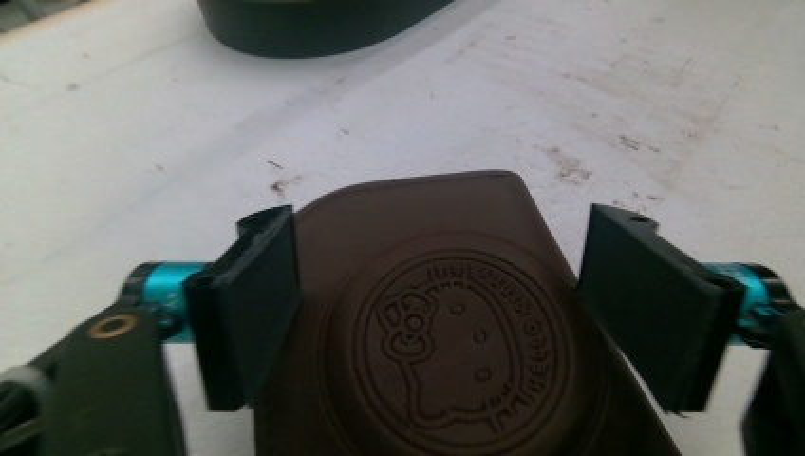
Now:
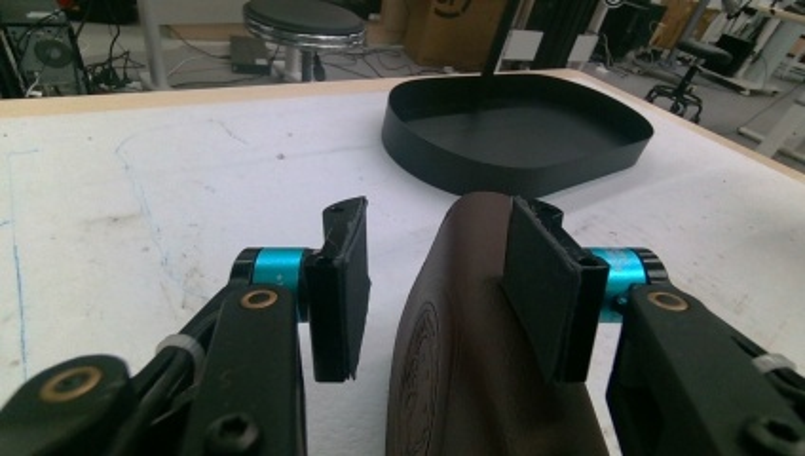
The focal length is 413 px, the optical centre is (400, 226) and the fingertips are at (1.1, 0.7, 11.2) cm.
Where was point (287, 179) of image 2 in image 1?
[78, 112]
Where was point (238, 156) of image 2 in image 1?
[13, 105]
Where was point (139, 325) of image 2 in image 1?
out of view
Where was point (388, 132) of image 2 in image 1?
[209, 9]
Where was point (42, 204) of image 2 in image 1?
out of view
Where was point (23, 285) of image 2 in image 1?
out of view
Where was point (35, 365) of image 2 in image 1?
out of view
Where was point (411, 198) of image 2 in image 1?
[238, 83]
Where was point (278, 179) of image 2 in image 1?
[66, 116]
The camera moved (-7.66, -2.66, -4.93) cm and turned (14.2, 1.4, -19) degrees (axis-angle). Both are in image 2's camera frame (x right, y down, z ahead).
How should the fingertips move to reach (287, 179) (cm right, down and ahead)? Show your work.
Same point in image 1: (78, 112)
Lens distortion: small
With the camera's turn undone = (78, 112) rotated by (-14.2, -1.4, 19) degrees = (119, 120)
Parallax in x = 119 − 287 = -168 px
Pixels from centre = 119 − 400 = -281 px
Depth = (focal length × move right − pixels from centre × move ahead) / parallax = (413 × (-7.66) − (-281) × (-4.93)) / (-168) = (-3163.58 − 1385.33) / (-168) = -4548.91 / (-168) = 27.1 cm
Right of the camera = (x − centre x) × depth / focal length = (287 − 400) × 27.1 / 413 = -7.4 cm
Down from the camera = (y − centre y) × depth / focal length = (179 − 226) × 27.1 / 413 = -3.1 cm
Offset = (right, down, depth) − fingertips = (-7.4, -3.1, 27.1) − (1.1, 0.7, 11.2) = (-8.5, -3.8, 15.9) cm
Is that point where the fingertips would close? no
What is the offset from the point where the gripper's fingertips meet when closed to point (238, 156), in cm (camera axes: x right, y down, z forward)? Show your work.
Same point in image 1: (13, 105)
Lens distortion: small
With the camera's turn undone = (13, 105) rotated by (-14.2, -1.4, 19) degrees = (65, 95)
Parallax in x = 65 − 238 = -173 px
Pixels from centre = 65 − 400 = -335 px
Depth = (focal length × move right − pixels from centre × move ahead) / parallax = (413 × (-7.66) − (-335) × (-4.93)) / (-173) = (-3163.58 − 1651.55) / (-173) = -4815.13 / (-173) = 27.8 cm
Right of the camera = (x − centre x) × depth / focal length = (238 − 400) × 27.8 / 413 = -10.9 cm
Down from the camera = (y − centre y) × depth / focal length = (156 − 226) × 27.8 / 413 = -4.7 cm
Offset = (right, down, depth) − fingertips = (-10.9, -4.7, 27.8) − (1.1, 0.7, 11.2) = (-12.0, -5.4, 16.6) cm
Is that point where the fingertips would close? no
